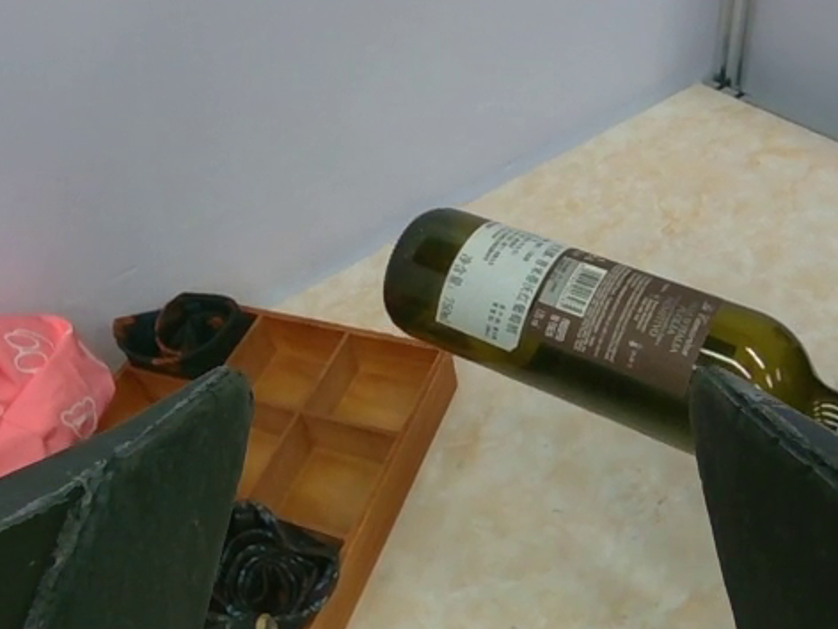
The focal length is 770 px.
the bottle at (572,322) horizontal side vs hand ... right
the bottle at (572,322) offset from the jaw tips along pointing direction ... 13.4 centimeters
